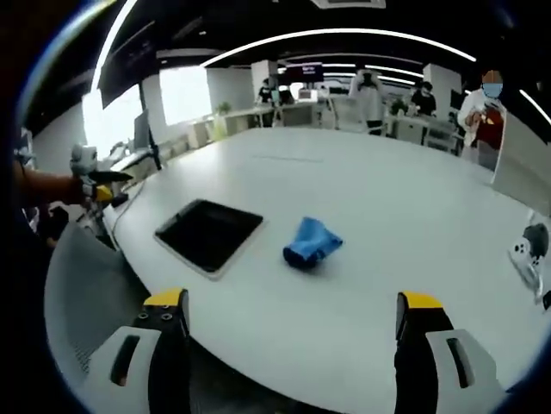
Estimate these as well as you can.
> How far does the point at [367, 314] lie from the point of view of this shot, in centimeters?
18.8 cm
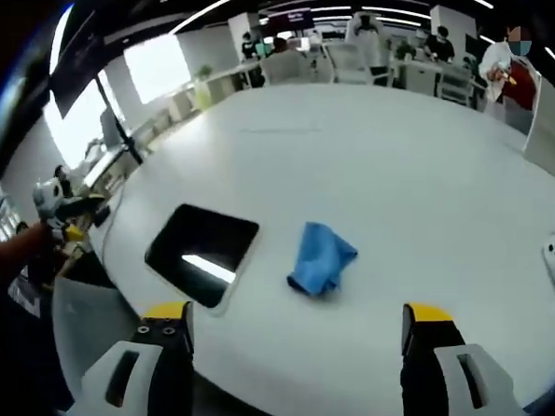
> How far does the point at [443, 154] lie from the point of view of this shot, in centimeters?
35.4 cm
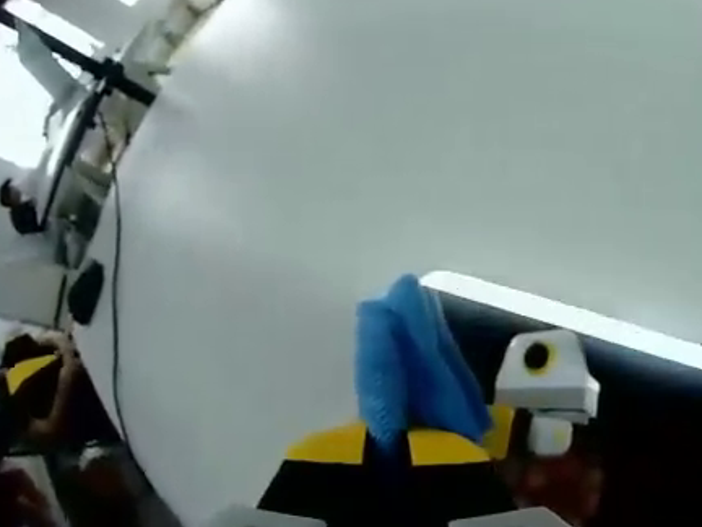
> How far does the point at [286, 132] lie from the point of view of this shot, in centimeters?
23.3 cm
